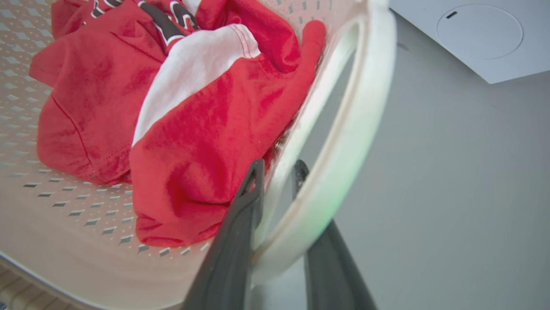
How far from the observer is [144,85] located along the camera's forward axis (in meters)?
0.159

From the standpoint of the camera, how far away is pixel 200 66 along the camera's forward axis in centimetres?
15.6

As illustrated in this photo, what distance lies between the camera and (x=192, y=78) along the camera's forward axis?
0.154 metres

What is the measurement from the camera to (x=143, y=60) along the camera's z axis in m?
0.157

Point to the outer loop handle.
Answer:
(361, 119)

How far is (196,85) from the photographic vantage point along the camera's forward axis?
155 mm

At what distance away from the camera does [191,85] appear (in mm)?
154

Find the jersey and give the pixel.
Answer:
(206, 142)
